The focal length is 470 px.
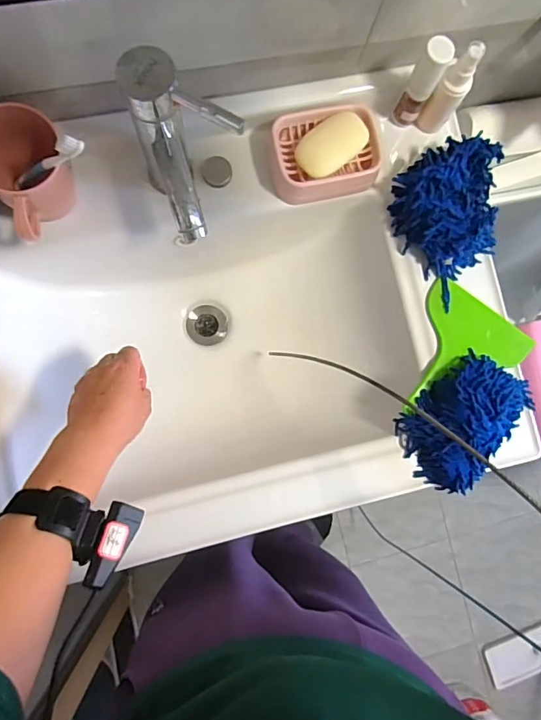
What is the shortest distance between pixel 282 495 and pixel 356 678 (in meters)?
0.25

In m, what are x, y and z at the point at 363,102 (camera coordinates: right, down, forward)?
(0.110, -0.306, 0.570)

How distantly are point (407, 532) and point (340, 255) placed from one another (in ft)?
3.13

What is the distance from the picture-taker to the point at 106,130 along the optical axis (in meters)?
0.53

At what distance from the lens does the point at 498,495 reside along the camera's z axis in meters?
1.34

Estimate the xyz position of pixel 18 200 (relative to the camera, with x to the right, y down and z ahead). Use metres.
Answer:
(-0.232, -0.147, 0.445)

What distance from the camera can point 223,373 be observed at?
2.203 feet

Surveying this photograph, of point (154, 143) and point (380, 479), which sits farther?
point (380, 479)

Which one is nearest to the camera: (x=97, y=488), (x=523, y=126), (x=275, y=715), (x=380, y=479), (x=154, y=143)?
(x=275, y=715)

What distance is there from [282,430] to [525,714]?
1219mm

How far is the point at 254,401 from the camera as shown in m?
0.67

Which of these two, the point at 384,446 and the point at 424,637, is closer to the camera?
the point at 384,446

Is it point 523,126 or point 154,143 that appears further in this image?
point 523,126

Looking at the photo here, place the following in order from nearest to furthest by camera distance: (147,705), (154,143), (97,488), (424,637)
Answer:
(147,705), (97,488), (154,143), (424,637)

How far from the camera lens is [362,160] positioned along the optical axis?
0.55m

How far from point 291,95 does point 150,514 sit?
1.629 ft

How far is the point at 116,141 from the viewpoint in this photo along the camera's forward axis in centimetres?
53.3

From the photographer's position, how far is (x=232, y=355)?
2.215 ft

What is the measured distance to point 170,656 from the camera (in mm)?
381

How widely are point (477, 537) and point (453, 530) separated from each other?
0.08 meters

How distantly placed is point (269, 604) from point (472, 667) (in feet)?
3.83

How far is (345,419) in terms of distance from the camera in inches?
25.08

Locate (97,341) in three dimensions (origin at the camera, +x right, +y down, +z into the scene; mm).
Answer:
(-231, -24, 638)
